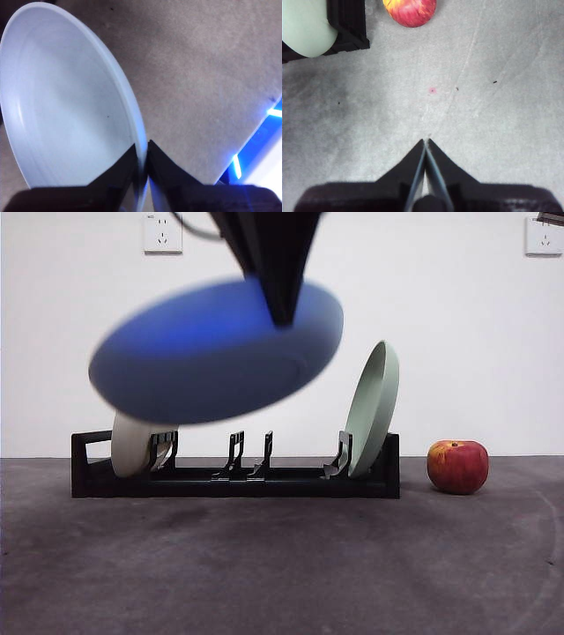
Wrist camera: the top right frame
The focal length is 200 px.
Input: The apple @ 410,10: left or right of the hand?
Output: The answer is left.
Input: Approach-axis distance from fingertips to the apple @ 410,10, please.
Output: 0.170 meters or so.
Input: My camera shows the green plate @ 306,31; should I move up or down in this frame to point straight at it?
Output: Up, toward the green plate @ 306,31.
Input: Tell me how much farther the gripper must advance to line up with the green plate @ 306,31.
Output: About 0.119 meters along the axis.
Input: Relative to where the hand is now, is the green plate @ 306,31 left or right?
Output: left
